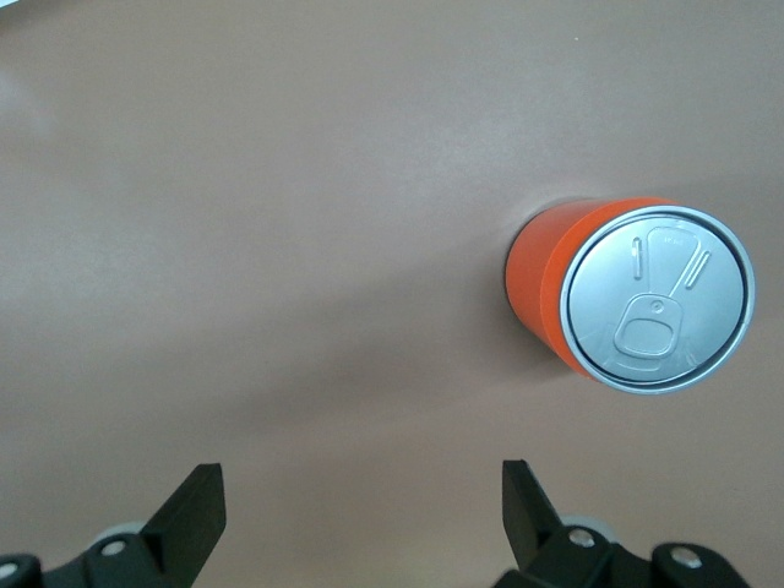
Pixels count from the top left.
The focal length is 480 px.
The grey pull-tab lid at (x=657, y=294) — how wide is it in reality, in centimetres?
Somewhere near 16.8 cm.
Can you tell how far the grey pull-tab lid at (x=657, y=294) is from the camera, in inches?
Around 16.2 in.
